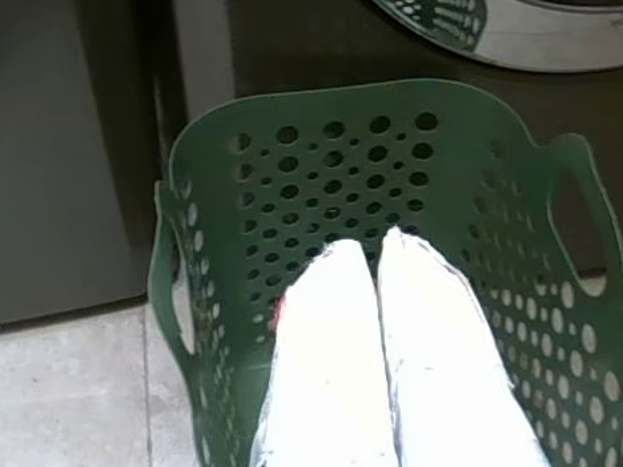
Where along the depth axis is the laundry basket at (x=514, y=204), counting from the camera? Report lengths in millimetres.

691 millimetres

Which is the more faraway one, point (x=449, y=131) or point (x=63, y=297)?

point (x=63, y=297)

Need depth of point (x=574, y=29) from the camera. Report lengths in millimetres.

701 millimetres

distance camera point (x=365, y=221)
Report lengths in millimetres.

798 millimetres

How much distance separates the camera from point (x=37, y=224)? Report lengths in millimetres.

812 millimetres

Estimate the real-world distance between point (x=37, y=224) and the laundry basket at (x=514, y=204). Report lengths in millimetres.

438 millimetres

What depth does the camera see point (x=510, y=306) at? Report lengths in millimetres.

711 millimetres

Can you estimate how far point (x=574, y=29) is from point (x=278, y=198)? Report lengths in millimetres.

279 millimetres

